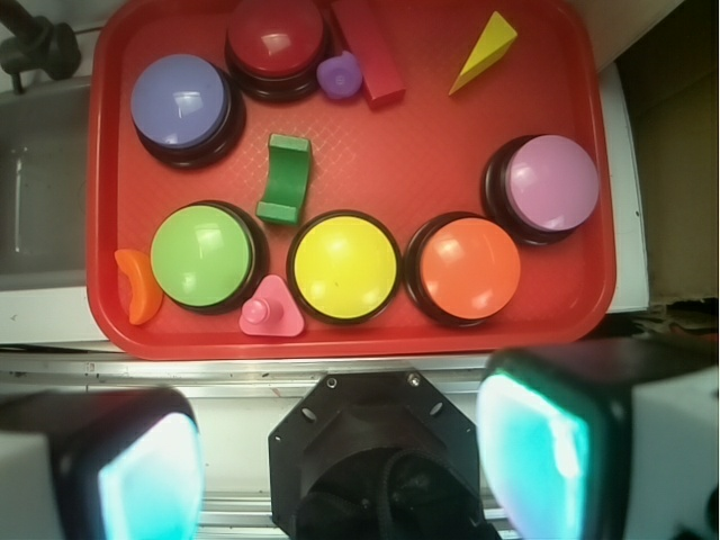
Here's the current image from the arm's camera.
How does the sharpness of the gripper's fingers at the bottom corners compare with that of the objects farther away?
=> The fingers are blurrier.
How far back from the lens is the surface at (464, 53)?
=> 0.300 meters
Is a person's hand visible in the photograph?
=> No, there is no person's hand in view.
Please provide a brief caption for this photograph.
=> Colourful buttons and toy pieces on a tray
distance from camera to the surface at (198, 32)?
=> 0.295 meters
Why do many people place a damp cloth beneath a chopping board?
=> A damp cloth helps to prevent the board from slipping during use.
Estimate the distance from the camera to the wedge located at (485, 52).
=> 0.276 meters
